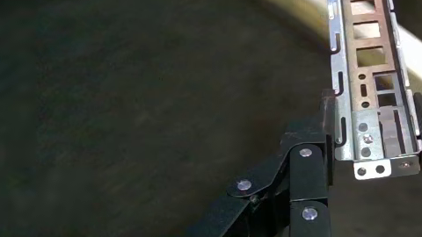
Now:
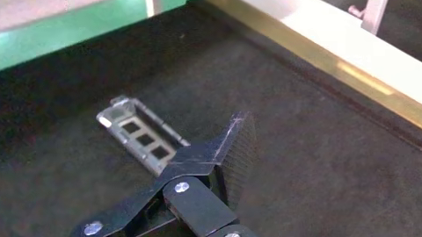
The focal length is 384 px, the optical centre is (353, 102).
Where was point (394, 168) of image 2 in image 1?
hidden
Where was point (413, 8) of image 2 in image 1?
out of view
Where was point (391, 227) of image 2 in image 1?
[341, 172]
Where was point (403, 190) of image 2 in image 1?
hidden
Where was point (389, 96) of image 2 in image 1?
hidden
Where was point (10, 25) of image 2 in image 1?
out of view
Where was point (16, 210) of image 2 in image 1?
out of view
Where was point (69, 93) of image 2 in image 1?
out of view
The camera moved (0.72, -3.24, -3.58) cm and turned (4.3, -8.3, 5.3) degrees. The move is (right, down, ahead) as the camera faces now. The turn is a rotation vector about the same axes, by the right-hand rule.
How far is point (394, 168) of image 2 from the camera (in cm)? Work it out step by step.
Same point in image 1: hidden, so can't triangulate
Estimated depth ~ 38.5 cm
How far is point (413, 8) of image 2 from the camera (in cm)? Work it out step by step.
Same point in image 1: out of view, so can't triangulate
Estimated depth ~ 163.0 cm
